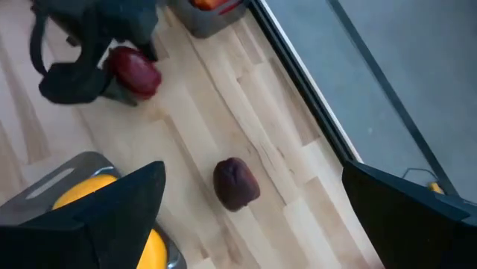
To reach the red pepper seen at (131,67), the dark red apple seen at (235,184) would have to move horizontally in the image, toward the left.
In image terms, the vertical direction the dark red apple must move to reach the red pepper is up.
